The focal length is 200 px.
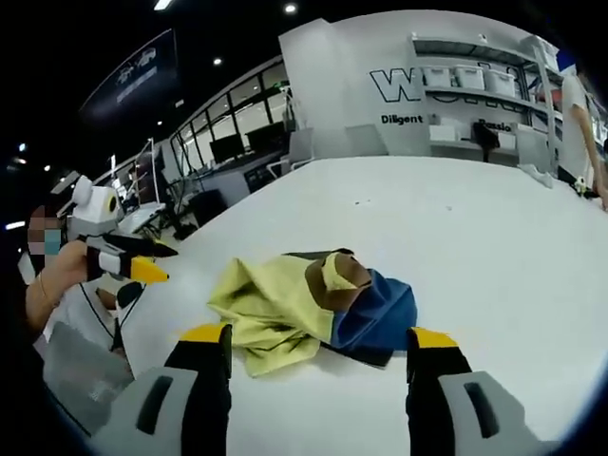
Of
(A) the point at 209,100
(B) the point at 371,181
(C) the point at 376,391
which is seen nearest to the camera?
(C) the point at 376,391

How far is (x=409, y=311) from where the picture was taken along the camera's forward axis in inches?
7.23

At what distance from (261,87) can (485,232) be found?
4132 millimetres

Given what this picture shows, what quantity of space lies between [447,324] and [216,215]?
2742mm

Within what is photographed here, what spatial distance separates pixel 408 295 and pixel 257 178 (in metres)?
2.260

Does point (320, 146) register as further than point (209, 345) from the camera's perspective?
Yes

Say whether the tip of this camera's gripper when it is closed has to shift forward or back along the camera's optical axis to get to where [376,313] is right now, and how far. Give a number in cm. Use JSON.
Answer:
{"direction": "forward", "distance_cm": 4.5}

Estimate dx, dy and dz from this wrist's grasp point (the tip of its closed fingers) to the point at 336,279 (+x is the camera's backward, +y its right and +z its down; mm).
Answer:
(-62, 9, -14)

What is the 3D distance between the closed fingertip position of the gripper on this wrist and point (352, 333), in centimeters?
5.5

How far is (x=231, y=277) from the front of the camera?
0.223 m

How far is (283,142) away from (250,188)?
860 millimetres

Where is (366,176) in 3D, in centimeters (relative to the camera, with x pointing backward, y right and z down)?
(-67.8, 18.1, -21.9)

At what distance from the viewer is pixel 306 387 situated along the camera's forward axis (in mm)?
160

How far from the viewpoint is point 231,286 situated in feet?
0.732

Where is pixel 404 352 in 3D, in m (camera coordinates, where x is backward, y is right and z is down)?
(-0.168, 0.092, 0.120)

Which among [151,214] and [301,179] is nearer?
[151,214]

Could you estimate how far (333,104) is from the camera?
221.7 centimetres

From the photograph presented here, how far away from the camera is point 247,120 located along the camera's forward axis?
3.479m

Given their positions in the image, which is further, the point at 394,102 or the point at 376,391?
the point at 394,102

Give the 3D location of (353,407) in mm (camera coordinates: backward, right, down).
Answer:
(-132, 35, 156)

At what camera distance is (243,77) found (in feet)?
9.062

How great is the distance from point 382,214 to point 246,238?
12.58 inches

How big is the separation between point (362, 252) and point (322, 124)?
2.586 metres

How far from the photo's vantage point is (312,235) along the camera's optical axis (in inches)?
16.06

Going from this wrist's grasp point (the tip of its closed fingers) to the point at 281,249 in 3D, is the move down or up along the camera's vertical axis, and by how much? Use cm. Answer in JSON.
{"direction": "up", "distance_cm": 3.2}

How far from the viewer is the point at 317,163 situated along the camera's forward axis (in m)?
1.046

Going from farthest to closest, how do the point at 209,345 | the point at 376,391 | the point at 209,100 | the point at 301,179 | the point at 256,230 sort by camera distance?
the point at 209,100
the point at 301,179
the point at 256,230
the point at 376,391
the point at 209,345
